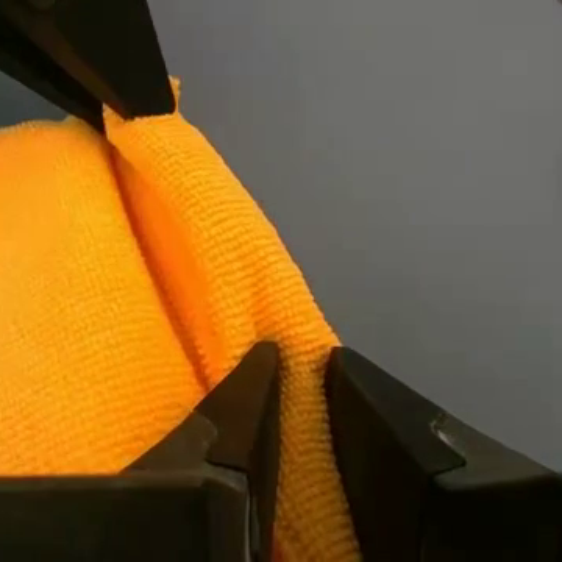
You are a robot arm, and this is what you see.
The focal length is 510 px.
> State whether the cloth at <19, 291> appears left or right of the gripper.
Left, I think.
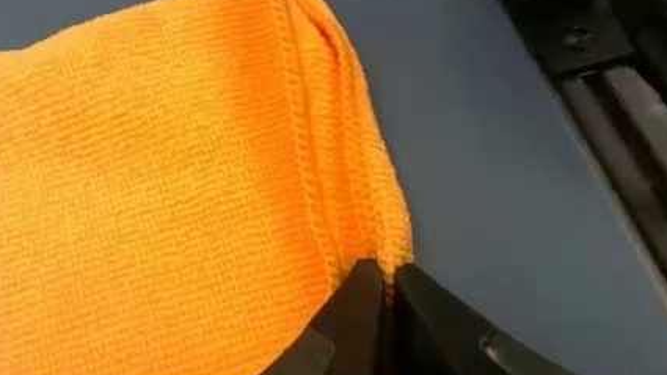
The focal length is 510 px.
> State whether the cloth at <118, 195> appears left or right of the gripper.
Left, I think.
